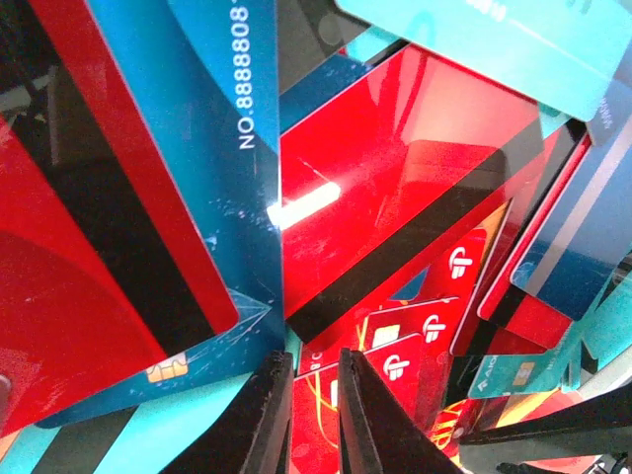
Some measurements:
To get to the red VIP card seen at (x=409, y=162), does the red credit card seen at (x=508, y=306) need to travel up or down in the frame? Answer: Up.
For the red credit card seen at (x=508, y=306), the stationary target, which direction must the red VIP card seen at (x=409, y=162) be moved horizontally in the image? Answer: Right.
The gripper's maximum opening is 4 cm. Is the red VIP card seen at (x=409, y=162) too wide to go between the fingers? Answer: Yes.
